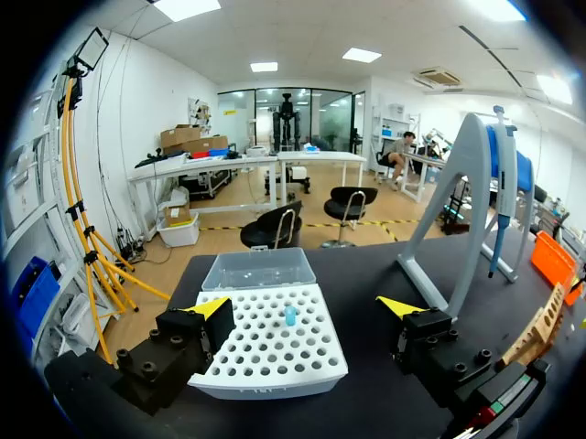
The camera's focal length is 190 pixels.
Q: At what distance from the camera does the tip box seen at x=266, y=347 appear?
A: The depth is 0.14 metres.
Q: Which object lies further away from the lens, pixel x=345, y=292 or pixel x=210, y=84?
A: I'd go with pixel x=210, y=84.
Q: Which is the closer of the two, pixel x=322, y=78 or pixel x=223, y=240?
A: Pixel x=223, y=240, I think.
